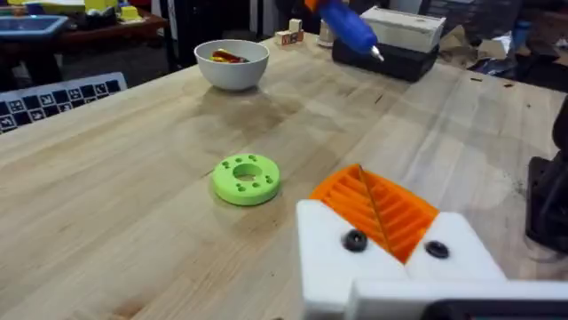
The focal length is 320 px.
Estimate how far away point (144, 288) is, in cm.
30.8
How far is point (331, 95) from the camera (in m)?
0.684
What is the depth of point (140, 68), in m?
3.090
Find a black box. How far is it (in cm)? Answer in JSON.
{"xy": [390, 55], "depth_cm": 75.9}
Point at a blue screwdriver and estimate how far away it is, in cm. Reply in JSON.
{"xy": [348, 28], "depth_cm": 51.0}
